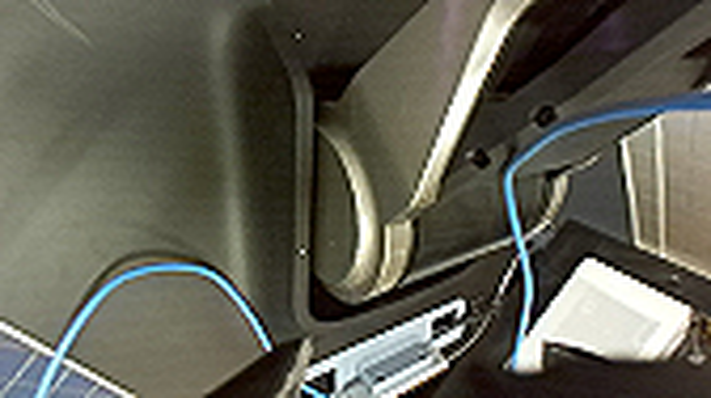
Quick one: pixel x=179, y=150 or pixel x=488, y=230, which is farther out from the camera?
pixel x=488, y=230
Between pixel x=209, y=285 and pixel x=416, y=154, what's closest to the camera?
pixel x=416, y=154
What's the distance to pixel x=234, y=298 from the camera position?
253 mm
